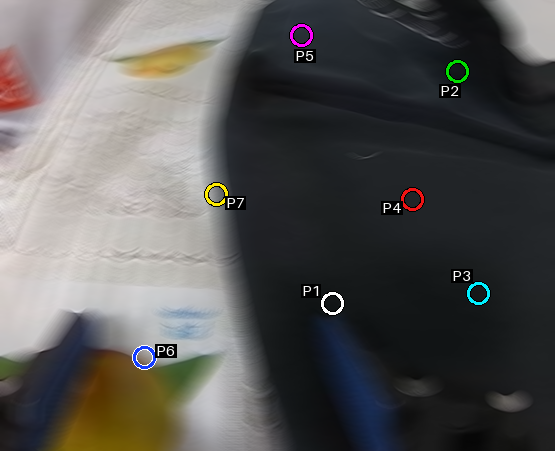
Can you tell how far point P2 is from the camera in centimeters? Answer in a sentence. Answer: I'd say 27.9 centimetres.
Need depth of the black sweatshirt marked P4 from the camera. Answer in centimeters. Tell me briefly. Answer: Maybe 16.6 centimetres.
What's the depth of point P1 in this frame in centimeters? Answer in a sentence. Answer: Its depth is about 12.8 centimetres.
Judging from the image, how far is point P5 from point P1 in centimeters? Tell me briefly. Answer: Close to 20.6 centimetres.
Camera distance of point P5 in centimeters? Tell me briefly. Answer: Roughly 24.0 centimetres from the viewpoint.
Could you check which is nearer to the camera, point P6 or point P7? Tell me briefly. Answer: Point P6, it seems.
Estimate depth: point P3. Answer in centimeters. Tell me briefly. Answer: Roughly 13.8 centimetres from the viewpoint.
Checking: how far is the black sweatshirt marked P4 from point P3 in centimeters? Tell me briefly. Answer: Approximately 5.7 centimetres.
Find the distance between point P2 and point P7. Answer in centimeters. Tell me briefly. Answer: Looks like 26.9 centimetres.
